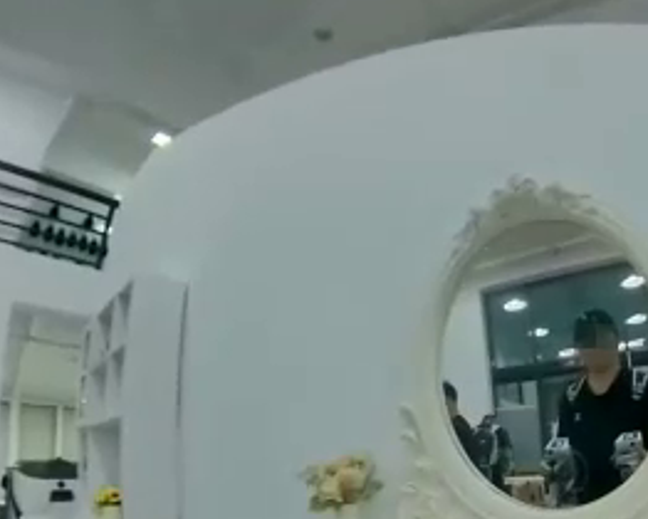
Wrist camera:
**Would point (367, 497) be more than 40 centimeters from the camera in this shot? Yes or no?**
yes

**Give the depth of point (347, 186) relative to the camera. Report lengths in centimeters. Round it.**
Its depth is about 129 centimeters.

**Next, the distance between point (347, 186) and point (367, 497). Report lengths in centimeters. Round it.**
Around 95 centimeters, point to point.

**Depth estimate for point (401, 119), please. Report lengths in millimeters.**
Approximately 1242 millimeters.

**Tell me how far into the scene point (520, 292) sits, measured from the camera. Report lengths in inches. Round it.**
It's 29 inches away.

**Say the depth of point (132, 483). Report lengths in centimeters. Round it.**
That's 139 centimeters.

